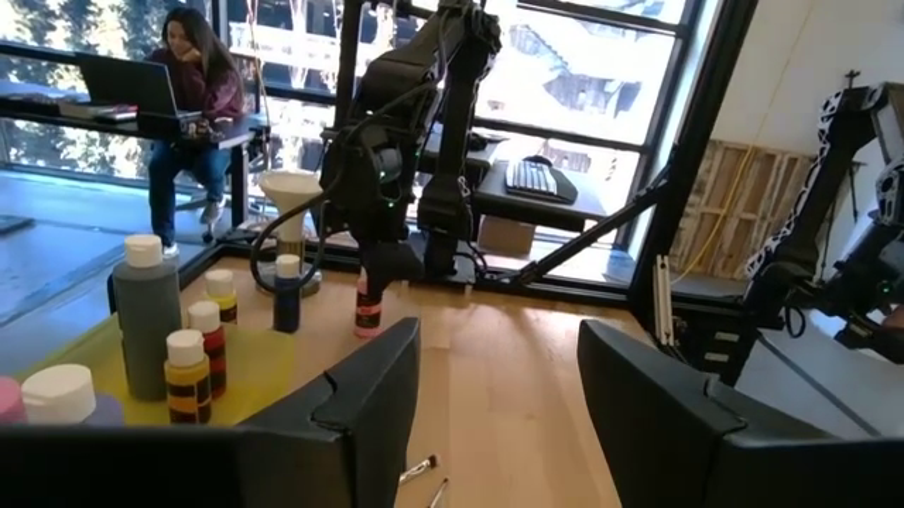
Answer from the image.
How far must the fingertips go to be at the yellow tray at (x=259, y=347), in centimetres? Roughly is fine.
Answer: approx 43 centimetres
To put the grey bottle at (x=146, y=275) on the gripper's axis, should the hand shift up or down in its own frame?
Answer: It's down.
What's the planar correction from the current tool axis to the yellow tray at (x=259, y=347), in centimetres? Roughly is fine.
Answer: Move 22 centimetres left and 19 centimetres down.
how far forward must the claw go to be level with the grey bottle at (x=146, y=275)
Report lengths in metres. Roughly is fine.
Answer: Around 0.27 metres to go.
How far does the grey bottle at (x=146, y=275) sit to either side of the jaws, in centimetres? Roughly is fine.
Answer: About 28 centimetres left.
